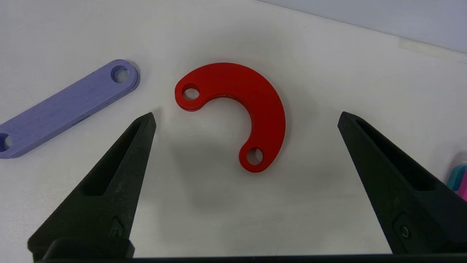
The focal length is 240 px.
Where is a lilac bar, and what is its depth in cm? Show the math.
Pixel: (69, 107)
Endpoints: (57, 93), (75, 124)
Apparent span = sqrt((75 - 57)^2 + (124 - 93)^2) = 36 px
Real span ≈ 2.0 cm
Distance from the camera = focal length * real span / apparent span = 240 * 2.0 / 36 = 13.3 cm
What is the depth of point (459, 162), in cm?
14.2
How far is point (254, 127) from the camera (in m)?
0.132
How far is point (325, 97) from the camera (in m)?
0.145
